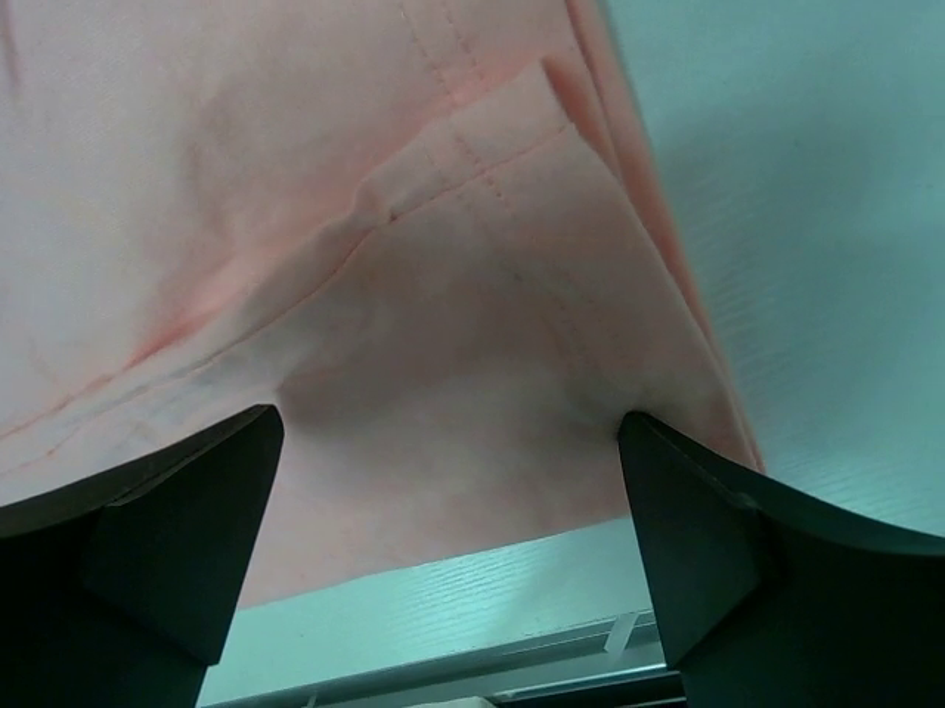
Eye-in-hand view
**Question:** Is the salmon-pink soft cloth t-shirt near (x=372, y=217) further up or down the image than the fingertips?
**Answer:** Up.

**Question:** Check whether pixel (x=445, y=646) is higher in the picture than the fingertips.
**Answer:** No.

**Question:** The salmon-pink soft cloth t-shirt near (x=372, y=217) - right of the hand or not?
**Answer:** no

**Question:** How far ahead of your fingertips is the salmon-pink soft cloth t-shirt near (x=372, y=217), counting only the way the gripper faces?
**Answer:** Approximately 2.1 cm.

